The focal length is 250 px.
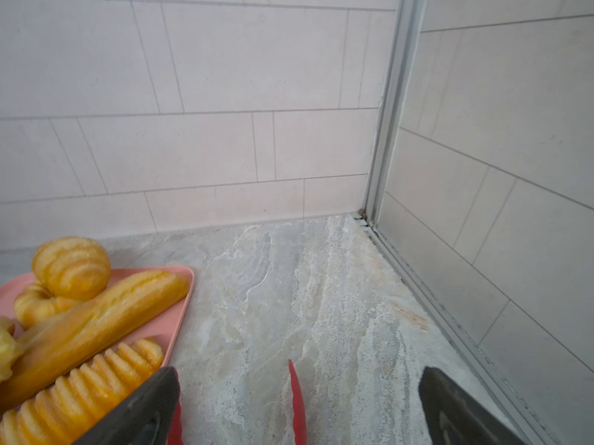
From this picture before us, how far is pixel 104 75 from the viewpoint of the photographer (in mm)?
376

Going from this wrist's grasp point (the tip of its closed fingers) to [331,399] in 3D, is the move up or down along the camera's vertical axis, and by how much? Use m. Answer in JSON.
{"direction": "down", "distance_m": 0.112}

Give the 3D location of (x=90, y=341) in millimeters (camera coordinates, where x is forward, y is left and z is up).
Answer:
(251, 213, -115)

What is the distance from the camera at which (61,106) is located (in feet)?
1.253

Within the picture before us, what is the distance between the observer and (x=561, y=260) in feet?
0.794

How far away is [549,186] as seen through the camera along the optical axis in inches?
9.76

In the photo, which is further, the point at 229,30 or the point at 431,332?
the point at 229,30

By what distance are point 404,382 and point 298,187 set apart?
0.366 metres

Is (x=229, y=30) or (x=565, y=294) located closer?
(x=565, y=294)

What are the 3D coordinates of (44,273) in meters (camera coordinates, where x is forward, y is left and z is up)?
(0.271, 0.276, -0.053)

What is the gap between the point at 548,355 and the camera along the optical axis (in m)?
0.255

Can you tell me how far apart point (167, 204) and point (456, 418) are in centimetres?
51.3

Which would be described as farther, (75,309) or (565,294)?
(75,309)

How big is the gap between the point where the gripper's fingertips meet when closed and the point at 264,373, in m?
0.202

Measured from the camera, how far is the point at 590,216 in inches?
8.64

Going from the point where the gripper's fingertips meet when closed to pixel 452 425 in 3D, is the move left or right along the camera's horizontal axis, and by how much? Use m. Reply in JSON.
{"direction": "right", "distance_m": 0.048}

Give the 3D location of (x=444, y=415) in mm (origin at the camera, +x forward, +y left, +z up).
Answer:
(78, -48, -59)

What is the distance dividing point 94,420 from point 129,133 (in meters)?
0.374

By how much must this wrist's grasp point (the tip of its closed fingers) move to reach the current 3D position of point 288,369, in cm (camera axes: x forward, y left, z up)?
(17.7, 1.1, -9.7)

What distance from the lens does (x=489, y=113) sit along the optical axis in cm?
30.0

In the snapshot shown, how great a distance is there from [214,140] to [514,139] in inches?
16.68

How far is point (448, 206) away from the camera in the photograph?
370 mm

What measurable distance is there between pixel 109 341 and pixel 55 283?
0.271ft

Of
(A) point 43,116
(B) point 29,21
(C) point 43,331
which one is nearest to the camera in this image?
(C) point 43,331

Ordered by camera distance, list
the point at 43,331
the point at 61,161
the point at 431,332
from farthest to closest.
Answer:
1. the point at 61,161
2. the point at 431,332
3. the point at 43,331

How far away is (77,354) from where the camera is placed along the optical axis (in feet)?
0.802

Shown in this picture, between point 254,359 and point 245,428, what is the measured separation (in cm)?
6.4
